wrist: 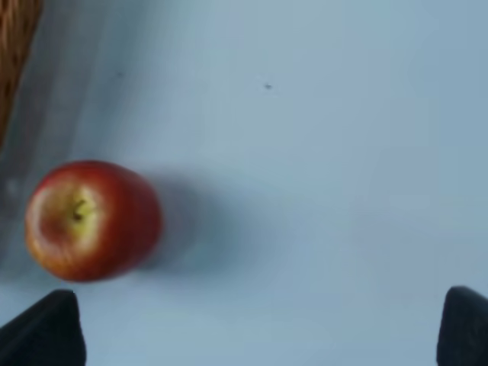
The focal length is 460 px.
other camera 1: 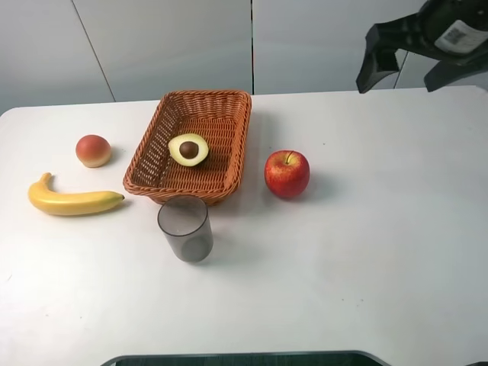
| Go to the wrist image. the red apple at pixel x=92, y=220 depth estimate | 0.271 metres |
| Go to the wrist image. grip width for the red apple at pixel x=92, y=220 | 0.084 metres |
